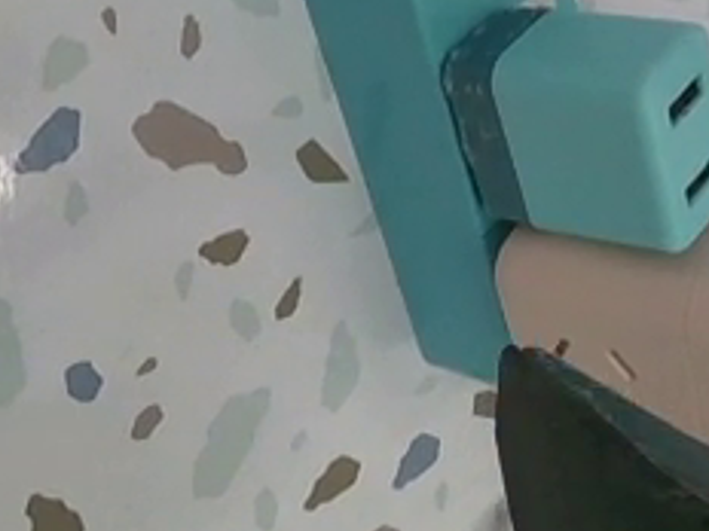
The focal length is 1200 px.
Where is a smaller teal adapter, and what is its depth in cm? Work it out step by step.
Pixel: (591, 114)
Endpoints: (580, 235), (599, 16)
Size in pixels = √((599 - 580)² + (235 - 16)²) = 220 px
True size ≈ 4.2 cm
Distance = focal length · true size / size in pixels = 1200 · 4.2 / 220 = 22.9 cm
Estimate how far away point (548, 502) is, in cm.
12.6
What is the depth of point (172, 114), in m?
0.237
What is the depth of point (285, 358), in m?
0.272
